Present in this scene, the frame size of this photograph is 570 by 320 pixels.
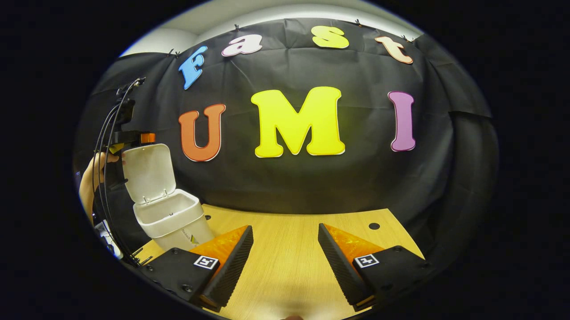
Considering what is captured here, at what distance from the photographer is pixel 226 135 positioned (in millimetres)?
590

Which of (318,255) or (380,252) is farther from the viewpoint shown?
(318,255)

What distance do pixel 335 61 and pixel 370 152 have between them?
0.476 meters

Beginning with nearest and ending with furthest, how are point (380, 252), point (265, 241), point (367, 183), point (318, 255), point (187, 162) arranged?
point (380, 252) < point (318, 255) < point (265, 241) < point (367, 183) < point (187, 162)

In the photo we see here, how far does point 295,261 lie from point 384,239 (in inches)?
14.49

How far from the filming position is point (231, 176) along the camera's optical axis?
25.21 inches

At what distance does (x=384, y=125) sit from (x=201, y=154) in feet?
2.891

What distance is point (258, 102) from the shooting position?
0.527 metres

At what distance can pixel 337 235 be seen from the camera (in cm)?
11.2

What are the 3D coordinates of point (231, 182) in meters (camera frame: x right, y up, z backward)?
(-0.269, -0.105, -0.650)

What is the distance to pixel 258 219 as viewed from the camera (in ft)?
2.117

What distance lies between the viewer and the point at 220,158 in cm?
62.5

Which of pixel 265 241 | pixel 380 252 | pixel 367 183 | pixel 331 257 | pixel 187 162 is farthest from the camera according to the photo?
pixel 187 162

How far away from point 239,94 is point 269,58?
23.9 cm

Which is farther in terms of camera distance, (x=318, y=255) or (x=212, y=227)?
(x=212, y=227)

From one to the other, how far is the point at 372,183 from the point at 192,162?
928 mm

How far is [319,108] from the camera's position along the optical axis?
0.500m

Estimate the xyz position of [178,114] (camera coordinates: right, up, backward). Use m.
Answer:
(-0.649, 0.340, -0.609)

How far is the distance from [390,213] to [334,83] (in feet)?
2.468

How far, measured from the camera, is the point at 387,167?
1.685 ft

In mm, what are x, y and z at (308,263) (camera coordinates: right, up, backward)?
(74, -382, -363)

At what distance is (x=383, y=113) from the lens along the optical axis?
453mm

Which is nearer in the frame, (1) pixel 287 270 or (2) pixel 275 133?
(1) pixel 287 270
